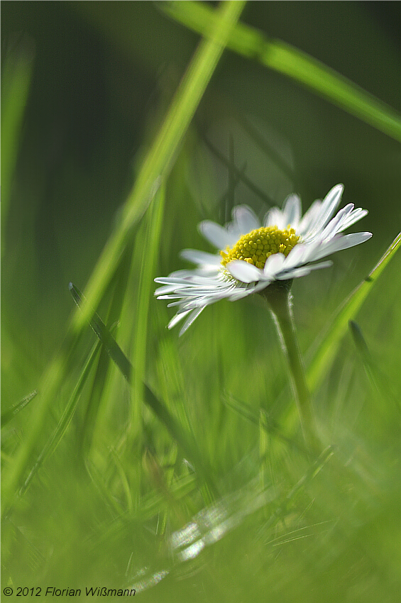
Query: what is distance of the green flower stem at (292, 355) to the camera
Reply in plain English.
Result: The range from the camera to the green flower stem at (292, 355) is 0.05 m.
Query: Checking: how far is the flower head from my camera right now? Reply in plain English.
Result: The image puts the flower head at a depth of 0.06 m.
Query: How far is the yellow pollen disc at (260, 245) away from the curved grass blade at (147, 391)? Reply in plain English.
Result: The segment joining the yellow pollen disc at (260, 245) and the curved grass blade at (147, 391) has a length of 0.02 m.
